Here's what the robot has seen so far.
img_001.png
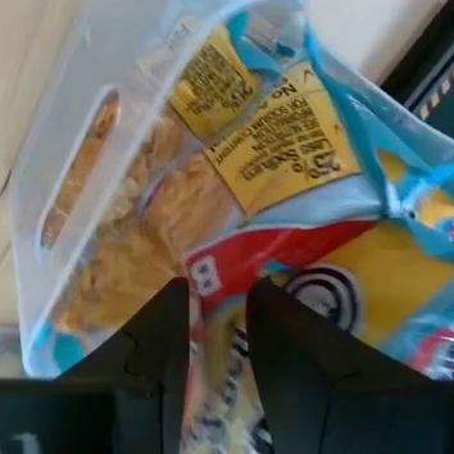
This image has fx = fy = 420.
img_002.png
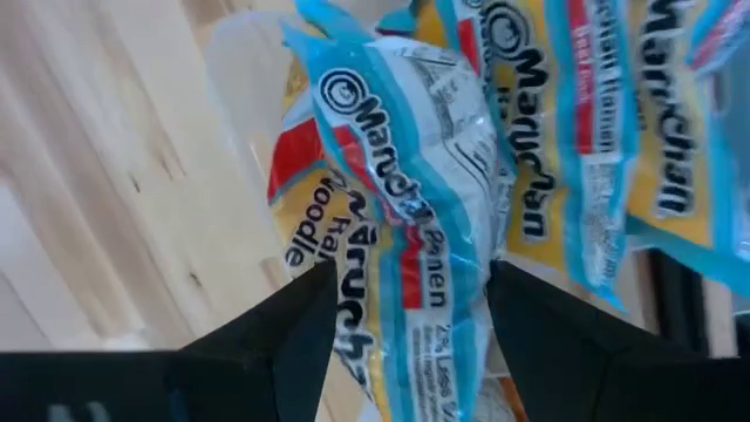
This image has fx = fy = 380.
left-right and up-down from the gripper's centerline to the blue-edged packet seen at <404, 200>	Left: 0.004 m, up: 0.023 m
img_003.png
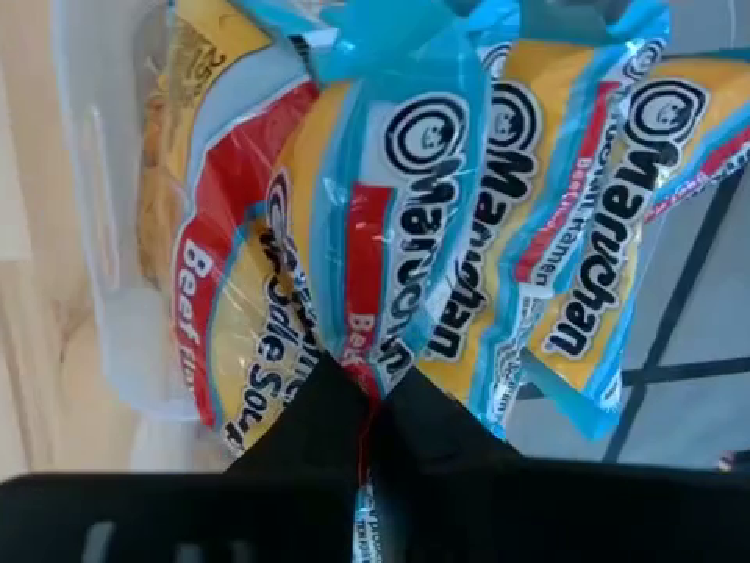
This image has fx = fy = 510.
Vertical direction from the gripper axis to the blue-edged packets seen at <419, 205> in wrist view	Up
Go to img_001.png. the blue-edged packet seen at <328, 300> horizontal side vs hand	Right
